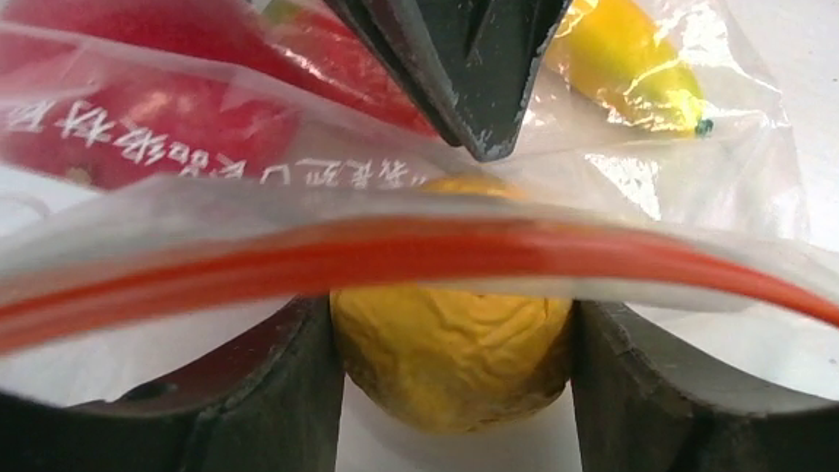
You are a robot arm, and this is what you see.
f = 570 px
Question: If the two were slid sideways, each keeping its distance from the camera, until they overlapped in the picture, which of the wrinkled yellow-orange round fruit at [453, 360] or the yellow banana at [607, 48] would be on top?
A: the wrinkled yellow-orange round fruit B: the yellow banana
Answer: A

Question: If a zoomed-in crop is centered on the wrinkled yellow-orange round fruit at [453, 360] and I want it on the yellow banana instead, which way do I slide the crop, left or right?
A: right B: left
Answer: A

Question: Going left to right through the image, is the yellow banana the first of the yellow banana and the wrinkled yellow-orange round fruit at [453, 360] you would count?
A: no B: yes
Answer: A

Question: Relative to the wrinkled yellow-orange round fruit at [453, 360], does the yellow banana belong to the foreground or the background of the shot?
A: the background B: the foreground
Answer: A

